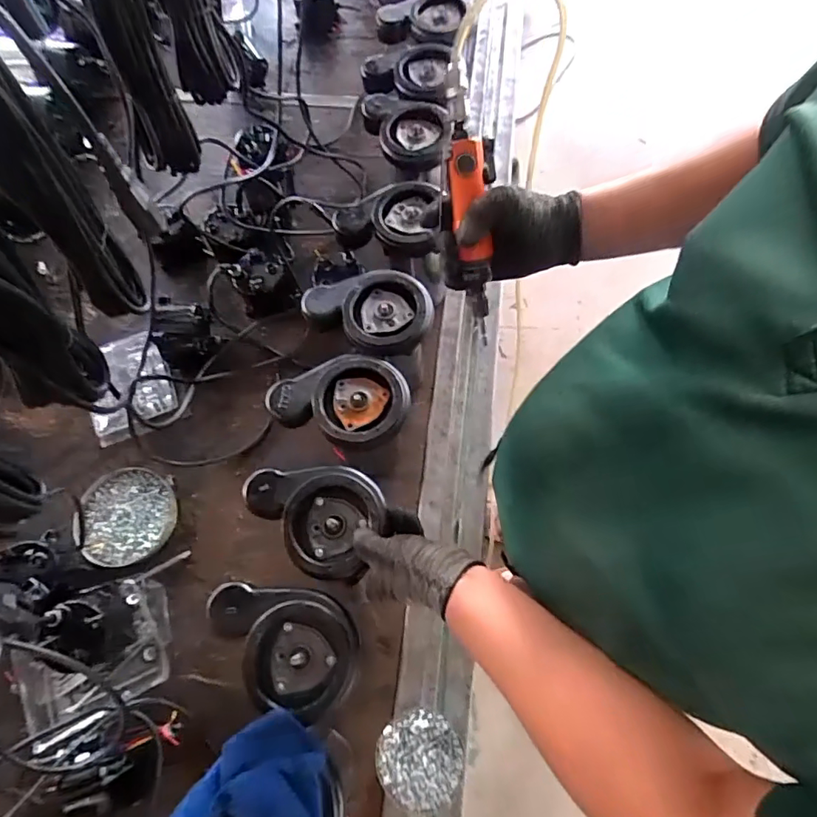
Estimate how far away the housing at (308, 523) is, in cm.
57.3
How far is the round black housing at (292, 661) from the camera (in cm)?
53.0
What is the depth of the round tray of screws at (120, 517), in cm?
75.4
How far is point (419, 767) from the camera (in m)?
0.607
